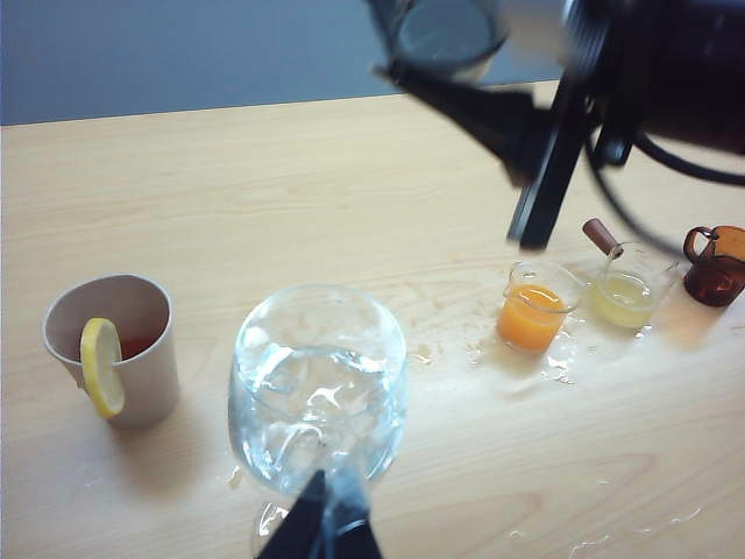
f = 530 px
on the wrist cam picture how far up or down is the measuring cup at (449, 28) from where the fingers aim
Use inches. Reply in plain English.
Approximately 2.5 inches up.
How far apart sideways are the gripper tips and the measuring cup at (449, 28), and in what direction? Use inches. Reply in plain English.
About 1.4 inches right, I think.
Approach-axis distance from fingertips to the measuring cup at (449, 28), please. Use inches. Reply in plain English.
The measuring cup at (449, 28): 7.2 inches.
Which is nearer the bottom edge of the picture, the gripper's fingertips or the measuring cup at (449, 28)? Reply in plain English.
The gripper's fingertips are nearer the bottom of the picture than the measuring cup at (449, 28).
